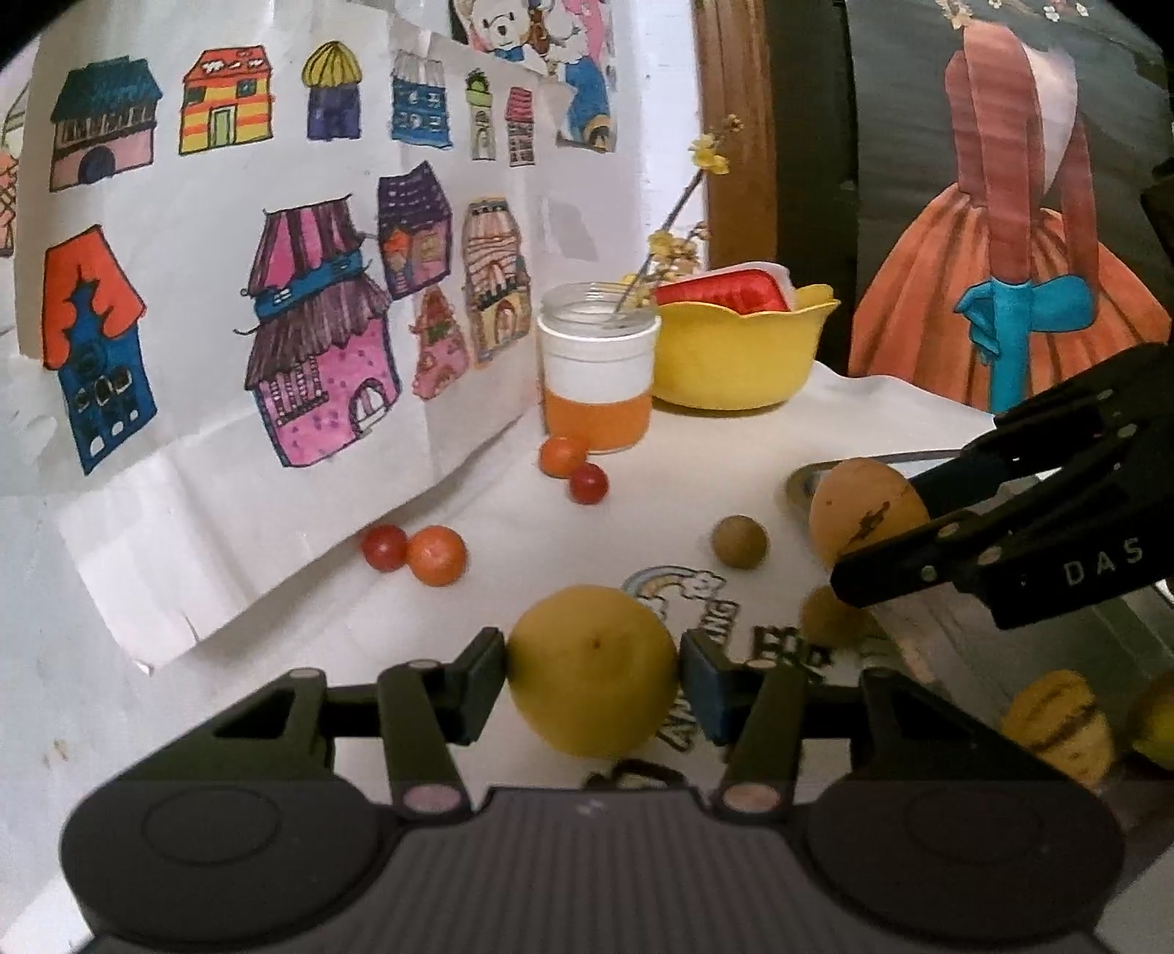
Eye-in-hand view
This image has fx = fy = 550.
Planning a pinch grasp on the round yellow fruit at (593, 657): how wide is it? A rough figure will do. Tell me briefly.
Best guess: 5 cm.
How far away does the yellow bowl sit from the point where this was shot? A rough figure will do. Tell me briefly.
Roughly 40 cm from the viewpoint.
